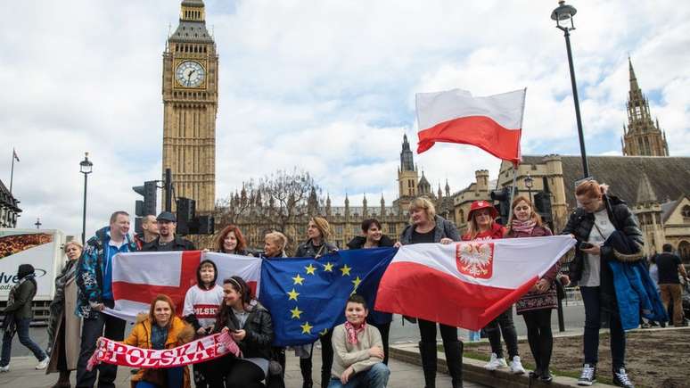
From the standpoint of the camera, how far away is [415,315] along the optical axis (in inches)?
196

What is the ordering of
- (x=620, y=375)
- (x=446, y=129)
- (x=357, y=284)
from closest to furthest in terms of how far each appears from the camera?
(x=620, y=375)
(x=357, y=284)
(x=446, y=129)

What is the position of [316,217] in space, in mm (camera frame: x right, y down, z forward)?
(-382, 305, 6332)

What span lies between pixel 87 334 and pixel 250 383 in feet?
7.72

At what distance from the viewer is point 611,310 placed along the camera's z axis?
4676 mm

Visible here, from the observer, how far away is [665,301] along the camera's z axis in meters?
11.6

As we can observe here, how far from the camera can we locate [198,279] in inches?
218

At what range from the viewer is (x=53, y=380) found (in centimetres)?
716

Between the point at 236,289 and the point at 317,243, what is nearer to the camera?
the point at 236,289

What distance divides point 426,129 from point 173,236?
158 inches

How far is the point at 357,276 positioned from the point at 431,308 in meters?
1.09

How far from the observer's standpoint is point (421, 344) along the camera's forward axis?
510cm

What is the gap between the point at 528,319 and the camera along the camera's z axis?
5.18 metres

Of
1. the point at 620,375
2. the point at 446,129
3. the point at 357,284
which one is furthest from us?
the point at 446,129

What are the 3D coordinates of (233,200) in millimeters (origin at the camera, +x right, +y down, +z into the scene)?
(-9601, 536, 41250)

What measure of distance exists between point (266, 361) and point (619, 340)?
11.4 ft

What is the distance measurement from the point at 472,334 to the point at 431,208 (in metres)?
4.93

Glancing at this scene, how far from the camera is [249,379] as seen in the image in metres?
4.70

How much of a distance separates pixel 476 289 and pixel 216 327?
2.76 m

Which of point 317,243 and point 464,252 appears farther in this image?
point 317,243

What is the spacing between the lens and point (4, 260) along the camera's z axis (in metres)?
18.5

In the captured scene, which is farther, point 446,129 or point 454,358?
point 446,129

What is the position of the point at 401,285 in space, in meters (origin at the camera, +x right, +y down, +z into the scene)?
(0.61, 0.98, 5.14)
